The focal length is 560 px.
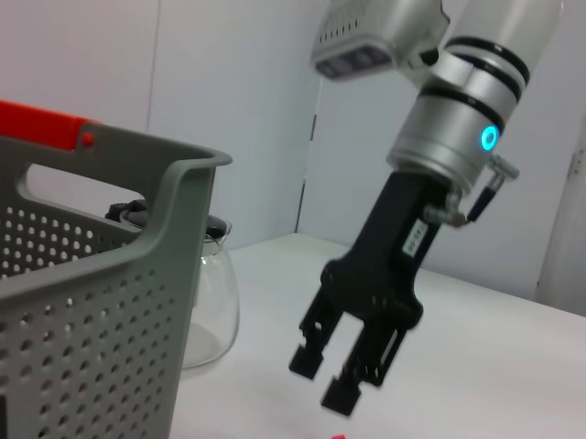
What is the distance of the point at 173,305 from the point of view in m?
0.291

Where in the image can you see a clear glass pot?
[210, 302]

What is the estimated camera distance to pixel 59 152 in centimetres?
38.2

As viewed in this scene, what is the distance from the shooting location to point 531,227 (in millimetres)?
845

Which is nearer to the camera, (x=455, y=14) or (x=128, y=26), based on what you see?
(x=128, y=26)

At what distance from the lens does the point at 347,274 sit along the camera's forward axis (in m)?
0.365

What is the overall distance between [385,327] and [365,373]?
3.3 centimetres

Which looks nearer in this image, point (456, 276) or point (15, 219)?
point (15, 219)

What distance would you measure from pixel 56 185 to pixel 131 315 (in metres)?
0.318

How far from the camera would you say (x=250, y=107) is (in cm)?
77.6

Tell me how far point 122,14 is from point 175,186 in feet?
1.189

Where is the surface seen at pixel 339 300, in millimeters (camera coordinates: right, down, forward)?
(34, 51, 366)

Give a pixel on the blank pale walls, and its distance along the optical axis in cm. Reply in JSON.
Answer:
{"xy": [229, 82], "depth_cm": 71.9}

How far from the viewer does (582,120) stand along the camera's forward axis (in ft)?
2.621

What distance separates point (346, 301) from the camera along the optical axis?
0.362 meters

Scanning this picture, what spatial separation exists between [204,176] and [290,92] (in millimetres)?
606

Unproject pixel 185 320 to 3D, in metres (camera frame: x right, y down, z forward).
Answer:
(-0.056, 0.054, 0.308)

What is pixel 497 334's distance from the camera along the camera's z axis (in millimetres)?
667

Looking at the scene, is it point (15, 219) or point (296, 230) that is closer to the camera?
point (15, 219)
